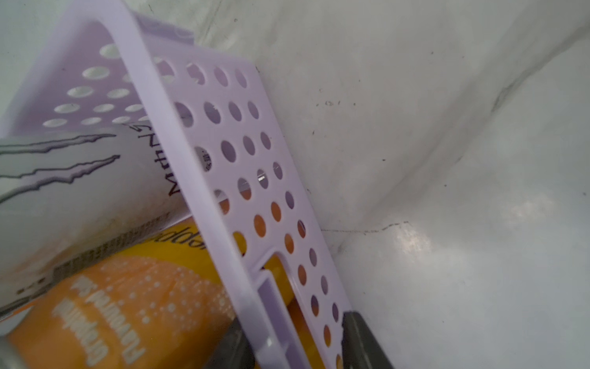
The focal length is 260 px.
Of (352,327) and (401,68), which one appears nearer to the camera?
(352,327)

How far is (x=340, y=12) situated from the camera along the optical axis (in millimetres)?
121

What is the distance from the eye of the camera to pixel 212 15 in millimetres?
151

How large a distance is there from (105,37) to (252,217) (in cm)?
7.5

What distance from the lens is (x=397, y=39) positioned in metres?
0.114

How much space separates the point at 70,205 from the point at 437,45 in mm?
150

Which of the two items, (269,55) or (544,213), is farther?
(269,55)

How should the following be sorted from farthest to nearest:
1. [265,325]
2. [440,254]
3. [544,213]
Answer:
[440,254] → [544,213] → [265,325]

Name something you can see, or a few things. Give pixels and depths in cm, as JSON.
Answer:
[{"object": "orange can", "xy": [127, 320], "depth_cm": 7.1}]

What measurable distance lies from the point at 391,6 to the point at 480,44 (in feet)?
0.128

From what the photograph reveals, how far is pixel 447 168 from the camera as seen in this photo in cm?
11.9

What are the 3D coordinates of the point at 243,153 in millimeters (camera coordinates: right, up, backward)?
(-20, 12, -106)

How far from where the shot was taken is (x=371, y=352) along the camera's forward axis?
7.5cm

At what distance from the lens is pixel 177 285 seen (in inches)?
3.22

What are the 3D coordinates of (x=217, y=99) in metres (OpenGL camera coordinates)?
(-0.030, 0.031, -0.102)

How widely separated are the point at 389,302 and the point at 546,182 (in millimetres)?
91

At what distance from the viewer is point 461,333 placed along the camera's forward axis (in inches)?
5.41

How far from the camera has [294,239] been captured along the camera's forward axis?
122 millimetres
